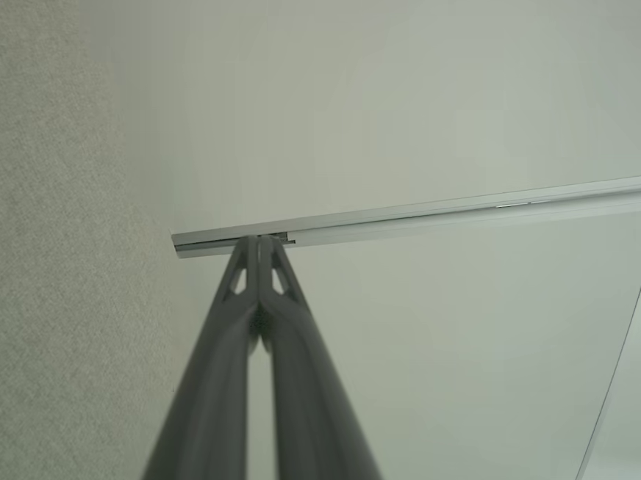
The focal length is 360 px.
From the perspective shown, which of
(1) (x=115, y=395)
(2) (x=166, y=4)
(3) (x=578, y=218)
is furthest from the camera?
(3) (x=578, y=218)

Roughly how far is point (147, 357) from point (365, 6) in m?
0.61

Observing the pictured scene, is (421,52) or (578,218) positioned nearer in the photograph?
(421,52)

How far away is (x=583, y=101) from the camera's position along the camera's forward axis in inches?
27.29

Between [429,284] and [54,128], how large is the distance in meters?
0.78

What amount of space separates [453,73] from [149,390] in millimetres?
666

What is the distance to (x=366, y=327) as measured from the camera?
89.4 cm

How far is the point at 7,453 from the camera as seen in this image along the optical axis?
0.514ft

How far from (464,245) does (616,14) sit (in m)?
0.47

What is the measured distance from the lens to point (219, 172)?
0.69 meters

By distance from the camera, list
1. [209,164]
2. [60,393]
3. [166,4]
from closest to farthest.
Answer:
[60,393] < [166,4] < [209,164]

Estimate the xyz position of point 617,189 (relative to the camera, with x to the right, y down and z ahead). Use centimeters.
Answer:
(59.6, -10.2, 78.7)

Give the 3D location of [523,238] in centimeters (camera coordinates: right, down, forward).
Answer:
(42.2, -0.4, 81.3)

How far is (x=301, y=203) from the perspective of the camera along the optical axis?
734 mm

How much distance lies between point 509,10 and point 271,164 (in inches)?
18.63

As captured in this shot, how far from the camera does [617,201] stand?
2.625 ft

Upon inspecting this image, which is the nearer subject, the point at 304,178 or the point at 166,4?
the point at 166,4

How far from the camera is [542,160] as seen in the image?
0.74 metres

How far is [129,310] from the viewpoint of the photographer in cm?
28.4

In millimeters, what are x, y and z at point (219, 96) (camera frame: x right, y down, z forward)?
(-181, -261, 621)

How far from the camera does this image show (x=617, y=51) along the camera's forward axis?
656 millimetres

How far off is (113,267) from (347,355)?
746mm

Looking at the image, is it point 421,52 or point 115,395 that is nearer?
point 115,395
